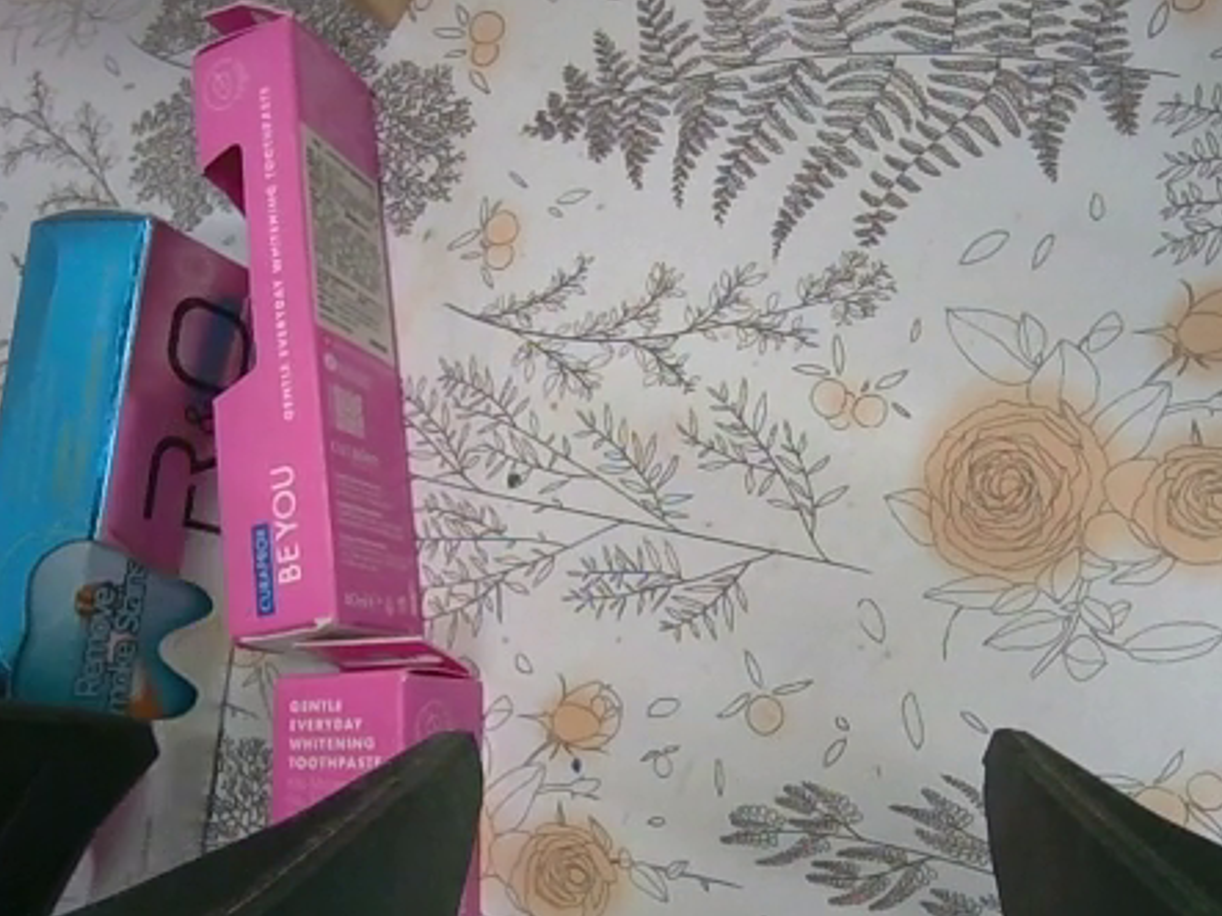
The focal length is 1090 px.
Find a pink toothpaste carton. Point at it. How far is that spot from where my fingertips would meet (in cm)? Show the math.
Where the fingertips would meet: pixel (727, 759), depth ≈ 14.9 cm
Pink toothpaste carton: pixel (310, 429), depth ≈ 25.8 cm
Forward = object depth − fingertip depth = 25.8 − 14.9 = 10.9 cm
Right of the fingertips ≈ -10.1 cm
Down from the fingertips ≈ -6.4 cm
Straight-line distance = √(forward² + right² + down²) = √(10.9² + (-10.1)² + (-6.4)²) = 16.2 cm
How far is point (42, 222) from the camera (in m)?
0.275
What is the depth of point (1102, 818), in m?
0.108
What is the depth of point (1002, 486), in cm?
24.5
